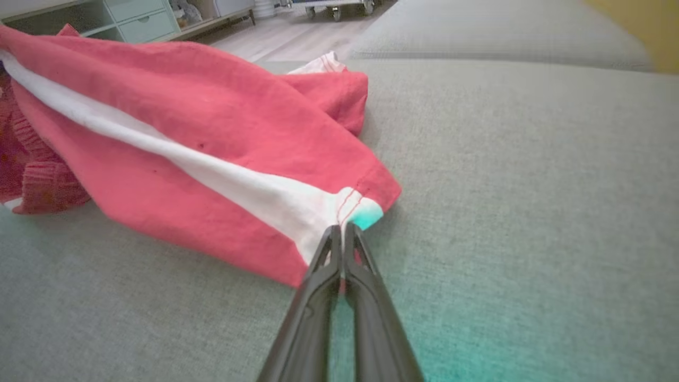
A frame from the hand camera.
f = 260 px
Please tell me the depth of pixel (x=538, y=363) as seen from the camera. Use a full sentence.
The distance between the lens and pixel (x=538, y=363) is 3.6in.

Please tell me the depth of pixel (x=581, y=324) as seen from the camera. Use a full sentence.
The distance between the lens and pixel (x=581, y=324) is 3.9in.

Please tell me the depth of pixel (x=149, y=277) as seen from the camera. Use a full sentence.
The distance between the lens and pixel (x=149, y=277) is 5.3in.

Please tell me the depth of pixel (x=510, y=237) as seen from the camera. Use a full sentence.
The distance between the lens and pixel (x=510, y=237) is 5.0in.

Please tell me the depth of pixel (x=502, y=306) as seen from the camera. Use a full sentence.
The distance between the lens and pixel (x=502, y=306) is 4.2in.

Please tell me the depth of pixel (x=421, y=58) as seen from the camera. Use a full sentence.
The distance between the lens and pixel (x=421, y=58) is 18.9in.

